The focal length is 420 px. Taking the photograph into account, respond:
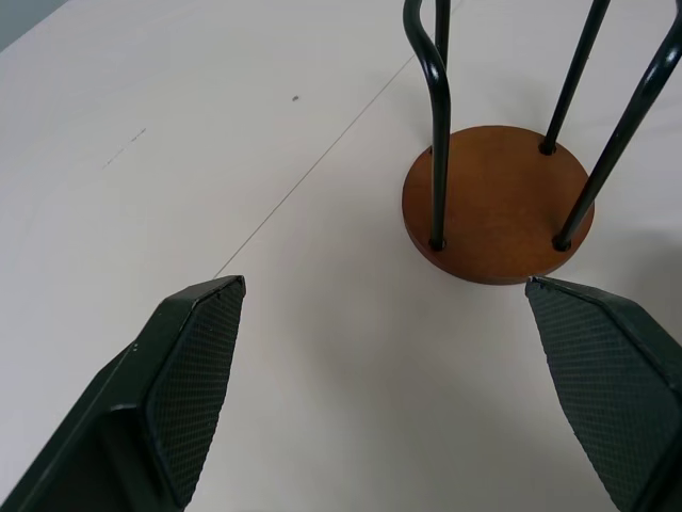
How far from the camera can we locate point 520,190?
0.797 ft

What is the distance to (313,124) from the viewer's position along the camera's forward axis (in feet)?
0.996

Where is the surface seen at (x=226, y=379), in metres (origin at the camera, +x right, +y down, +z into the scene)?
(-0.024, 0.026, 0.089)

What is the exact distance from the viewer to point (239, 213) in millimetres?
278

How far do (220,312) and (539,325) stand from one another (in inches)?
2.88

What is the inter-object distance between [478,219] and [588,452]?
0.176 metres

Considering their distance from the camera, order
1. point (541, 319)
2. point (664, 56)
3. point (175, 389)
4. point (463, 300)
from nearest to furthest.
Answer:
1. point (175, 389)
2. point (541, 319)
3. point (664, 56)
4. point (463, 300)

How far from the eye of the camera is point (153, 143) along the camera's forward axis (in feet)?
1.054

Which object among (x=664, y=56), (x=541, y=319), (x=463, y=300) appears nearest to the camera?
(x=541, y=319)

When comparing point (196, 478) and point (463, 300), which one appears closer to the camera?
point (196, 478)

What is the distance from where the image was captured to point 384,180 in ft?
0.888

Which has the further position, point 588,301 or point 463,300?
point 463,300

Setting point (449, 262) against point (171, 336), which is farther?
point (449, 262)

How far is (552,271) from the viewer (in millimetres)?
223

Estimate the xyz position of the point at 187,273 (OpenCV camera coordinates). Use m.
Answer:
(-0.096, 0.010, 0.261)

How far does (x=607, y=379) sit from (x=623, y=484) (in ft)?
0.055

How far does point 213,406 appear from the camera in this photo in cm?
8.1

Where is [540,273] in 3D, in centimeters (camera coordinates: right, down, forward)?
(10.5, 0.8, 22.0)

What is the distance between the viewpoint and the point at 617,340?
0.070 metres

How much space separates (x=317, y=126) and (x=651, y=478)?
27.9 cm

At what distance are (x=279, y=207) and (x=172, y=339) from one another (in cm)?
21.4

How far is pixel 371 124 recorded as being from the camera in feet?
0.965

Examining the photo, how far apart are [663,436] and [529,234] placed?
0.601ft
